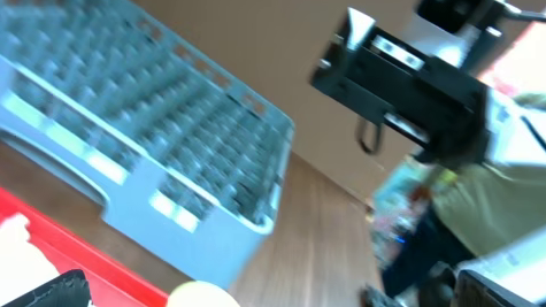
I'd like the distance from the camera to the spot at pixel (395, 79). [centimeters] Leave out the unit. 29.5
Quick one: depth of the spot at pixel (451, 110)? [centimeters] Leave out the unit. 29.3
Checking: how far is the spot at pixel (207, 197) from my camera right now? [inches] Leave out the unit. 15.9
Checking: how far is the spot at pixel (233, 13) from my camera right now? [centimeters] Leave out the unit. 86.5
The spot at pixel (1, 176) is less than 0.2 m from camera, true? no
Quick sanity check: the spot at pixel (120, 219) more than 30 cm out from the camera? yes
